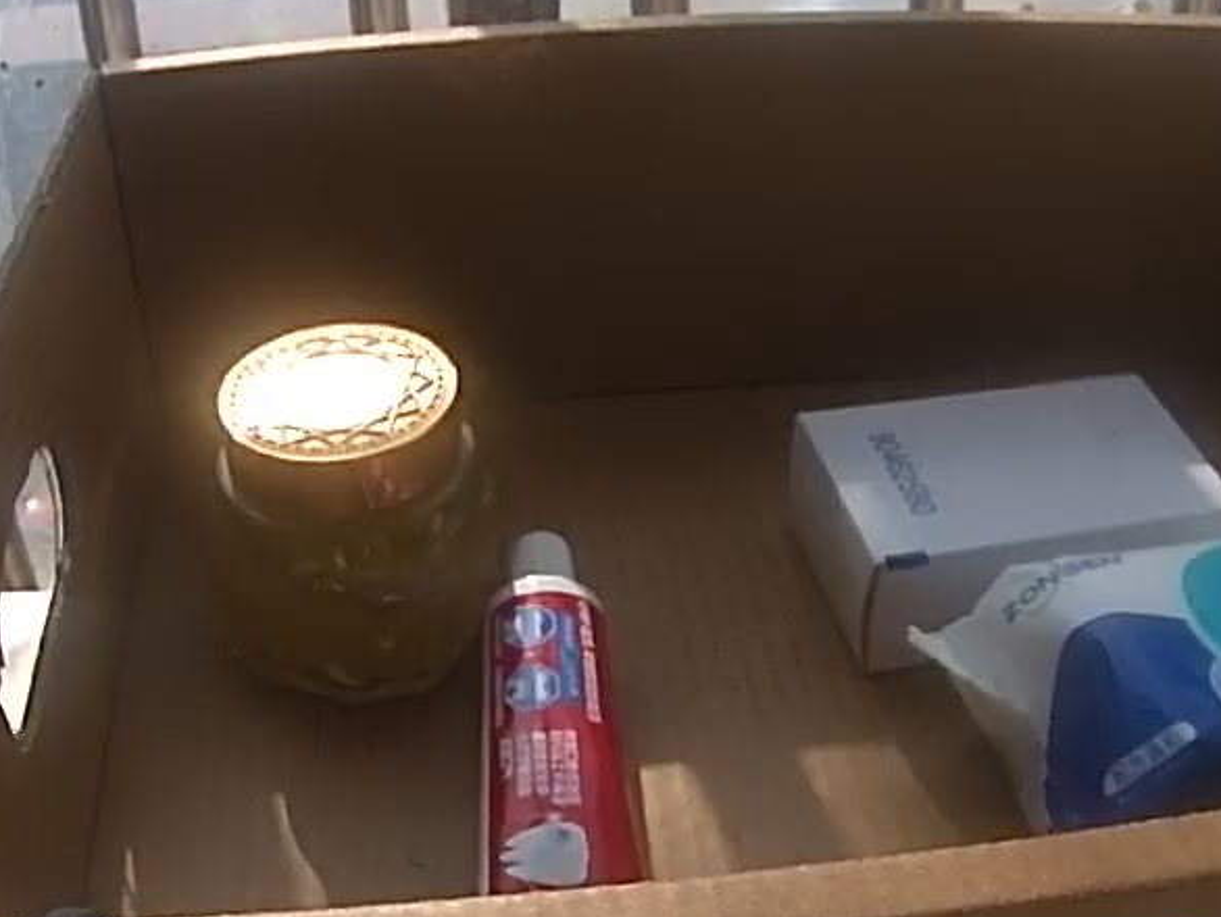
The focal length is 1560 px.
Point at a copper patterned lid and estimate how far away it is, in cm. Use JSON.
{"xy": [344, 409], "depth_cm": 32.8}
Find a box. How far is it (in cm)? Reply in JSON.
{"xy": [924, 494], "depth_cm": 35.2}
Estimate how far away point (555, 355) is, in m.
0.425
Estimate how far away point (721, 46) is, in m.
0.376
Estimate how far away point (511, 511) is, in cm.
40.1
